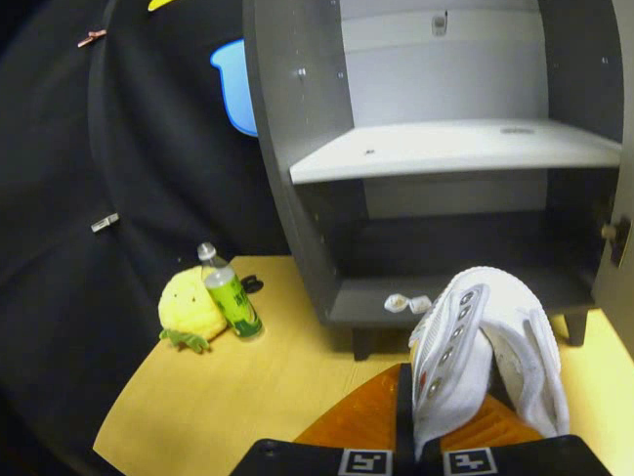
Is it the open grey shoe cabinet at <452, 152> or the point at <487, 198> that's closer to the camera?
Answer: It looks like the open grey shoe cabinet at <452, 152> is nearer.
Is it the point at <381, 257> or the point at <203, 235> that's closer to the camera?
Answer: It looks like the point at <381, 257> is nearer.
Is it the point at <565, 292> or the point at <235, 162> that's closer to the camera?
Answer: It looks like the point at <565, 292> is nearer.
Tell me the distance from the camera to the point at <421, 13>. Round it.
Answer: I'd estimate 37 centimeters.
